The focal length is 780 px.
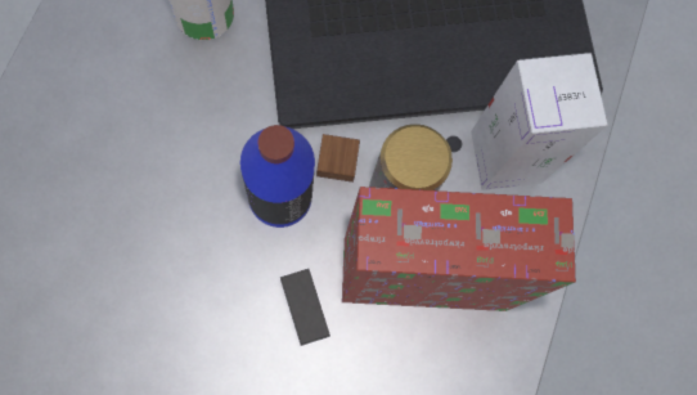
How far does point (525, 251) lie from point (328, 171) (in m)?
0.259

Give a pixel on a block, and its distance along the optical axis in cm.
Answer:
[337,157], 80.3 cm

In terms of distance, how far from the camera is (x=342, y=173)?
0.799m

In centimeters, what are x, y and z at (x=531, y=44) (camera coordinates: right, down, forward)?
(20.2, -16.9, 86.3)

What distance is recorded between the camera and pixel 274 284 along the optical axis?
0.790m

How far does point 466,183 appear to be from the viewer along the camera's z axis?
0.830 meters

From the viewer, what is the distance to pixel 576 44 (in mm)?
867

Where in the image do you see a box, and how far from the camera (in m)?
(538, 120), 0.654 m

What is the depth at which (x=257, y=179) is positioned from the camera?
67.5 cm

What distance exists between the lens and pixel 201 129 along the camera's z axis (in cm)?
82.6

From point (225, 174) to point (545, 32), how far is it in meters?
0.387

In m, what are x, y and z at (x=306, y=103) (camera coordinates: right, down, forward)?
(-0.045, -0.101, 0.829)

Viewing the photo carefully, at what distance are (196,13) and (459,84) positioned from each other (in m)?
0.291

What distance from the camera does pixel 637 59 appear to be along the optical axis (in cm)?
174.0

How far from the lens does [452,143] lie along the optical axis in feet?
2.751
